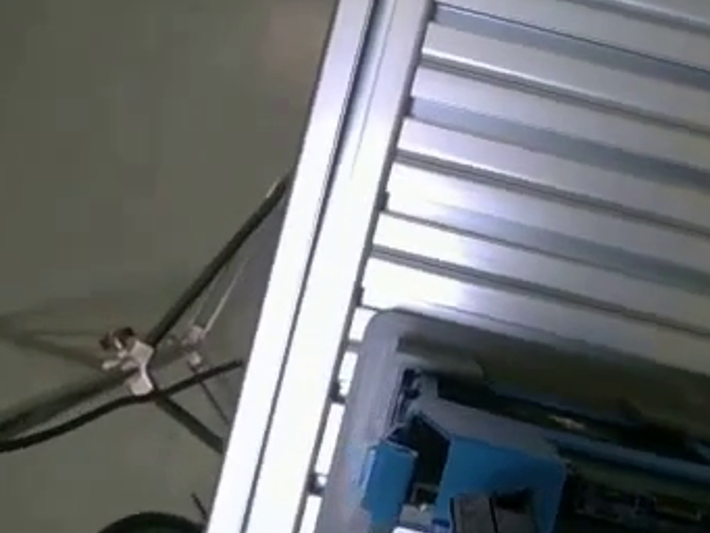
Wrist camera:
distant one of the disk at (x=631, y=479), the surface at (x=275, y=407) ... the surface at (x=275, y=407)
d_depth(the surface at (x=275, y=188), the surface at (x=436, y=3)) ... 80.3 cm
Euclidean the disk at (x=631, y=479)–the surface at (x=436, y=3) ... 22.2 cm
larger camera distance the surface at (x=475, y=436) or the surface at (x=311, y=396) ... the surface at (x=311, y=396)
